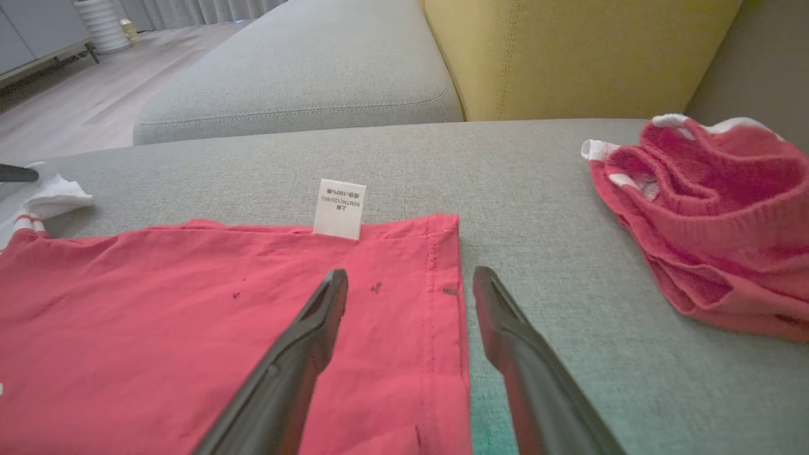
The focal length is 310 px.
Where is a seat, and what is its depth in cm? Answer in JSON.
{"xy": [560, 211], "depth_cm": 20.6}
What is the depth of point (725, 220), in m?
0.128
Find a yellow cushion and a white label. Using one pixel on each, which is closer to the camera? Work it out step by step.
Yellow cushion: at (569, 50), depth ~ 37.5 cm
White label: at (340, 208), depth ~ 18.1 cm
Compare the depths: 18.1 < 37.5
Closer to the camera: white label
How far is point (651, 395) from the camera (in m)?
0.128
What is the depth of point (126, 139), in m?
1.230
